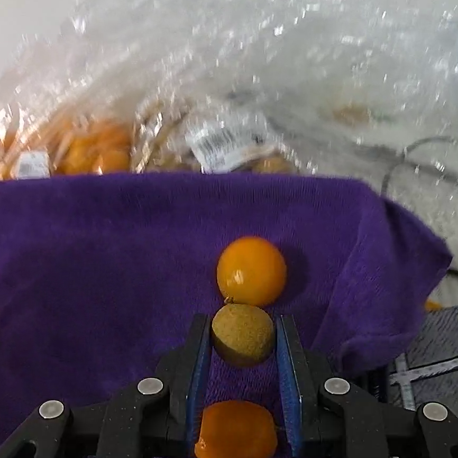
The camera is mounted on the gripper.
In the real world, how wide is the small brownish-green fruit at <242, 335>?
2.1 cm
Can you tell how far the small brownish-green fruit at <242, 335> is from the camera?
10.6 cm
